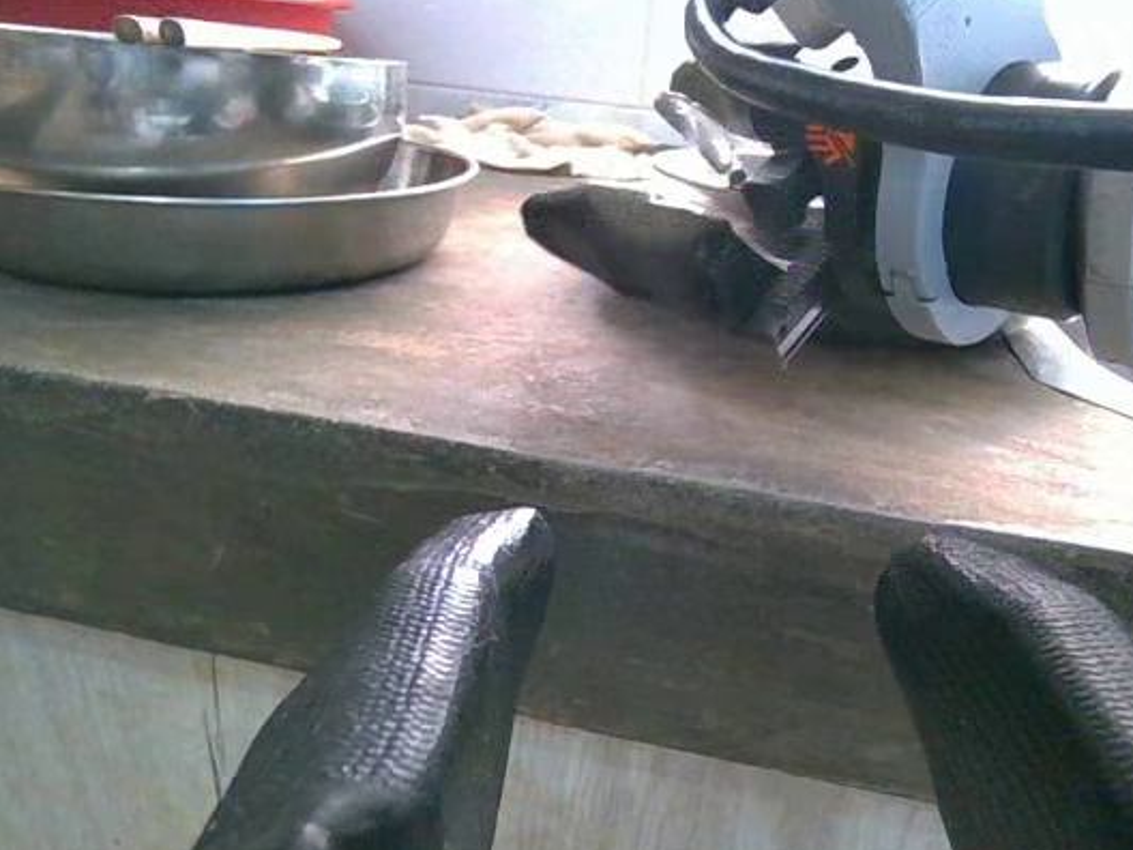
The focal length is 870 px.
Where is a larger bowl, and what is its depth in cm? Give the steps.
Pixel: (89, 112)
Endpoints: (172, 190), (185, 51)
Size in the image = sqrt((185 - 172)^2 + (190 - 51)^2) = 140 px
True size: about 3.7 cm
Depth = focal length * true size / size in the image = 870 * 3.7 / 140 = 23.0 cm
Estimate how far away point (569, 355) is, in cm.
24.9
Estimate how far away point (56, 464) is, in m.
0.21
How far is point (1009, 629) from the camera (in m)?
0.08
